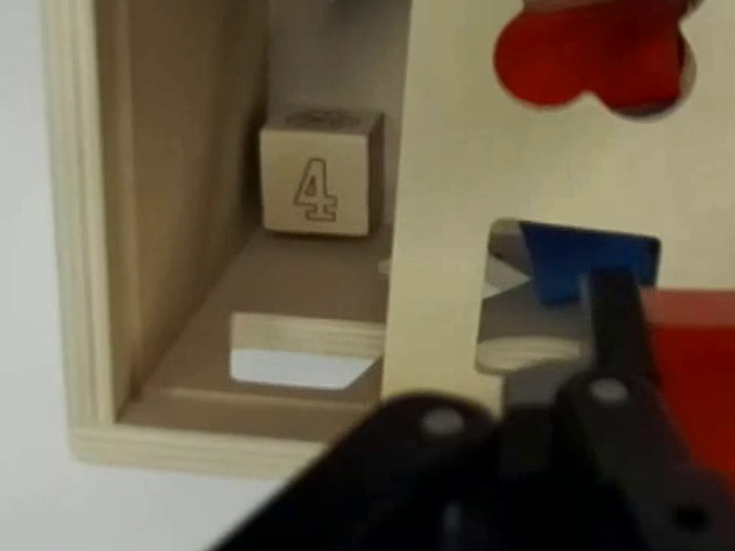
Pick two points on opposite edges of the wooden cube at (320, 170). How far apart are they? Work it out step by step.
Physical span ≈ 3.7 cm
Endpoints: (318, 236), (323, 109)
Span in the image = √((323 - 318)² + (236 - 109)²) = 127 px
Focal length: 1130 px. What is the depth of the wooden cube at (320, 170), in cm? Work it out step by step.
Depth = focal length · physical span / span in the image = 1130 · 3.7 / 127 = 32.9 cm
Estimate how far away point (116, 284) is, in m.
0.221
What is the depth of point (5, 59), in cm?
34.8
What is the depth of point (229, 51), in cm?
29.6
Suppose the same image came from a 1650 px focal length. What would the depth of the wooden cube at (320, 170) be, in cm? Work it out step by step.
Depth = focal length · physical span / span in the image = 1650 · 3.7 / 127 = 48.1 cm
